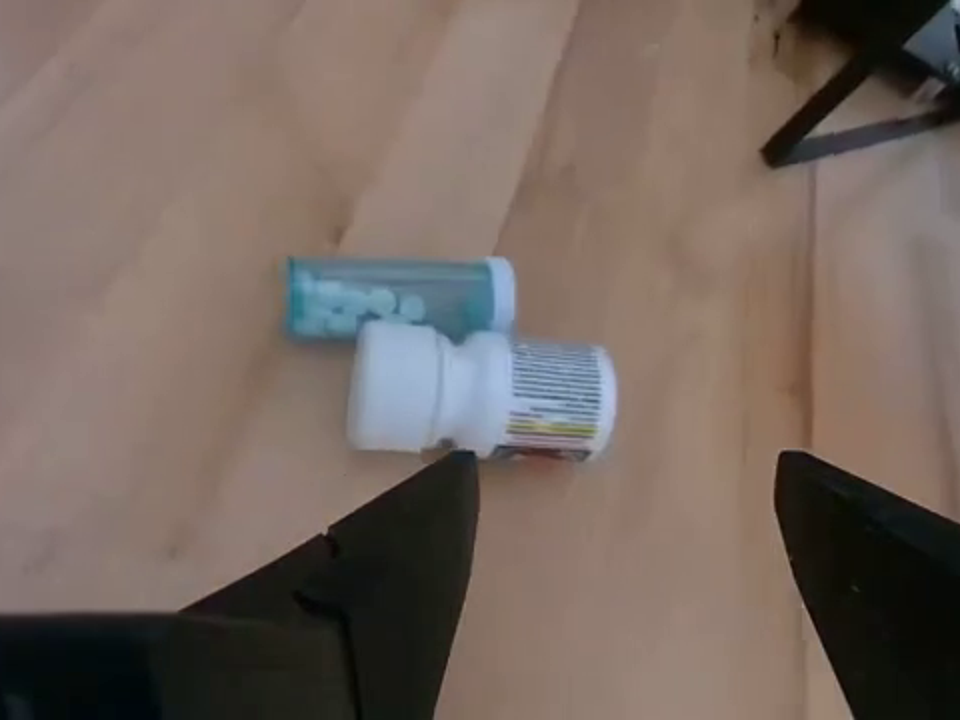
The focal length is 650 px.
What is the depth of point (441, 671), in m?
0.088
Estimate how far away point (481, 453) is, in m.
0.177
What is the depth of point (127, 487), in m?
0.153
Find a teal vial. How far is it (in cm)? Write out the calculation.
Pixel: (397, 295)
Opposite edges: (287, 300), (513, 300)
Apparent span = 513 - 287 = 226 px
Actual span ~ 6.2 cm
Depth = focal length * actual span / apparent span = 650 * 6.2 / 226 = 17.8 cm
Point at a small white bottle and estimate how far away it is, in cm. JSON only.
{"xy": [479, 393], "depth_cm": 16.8}
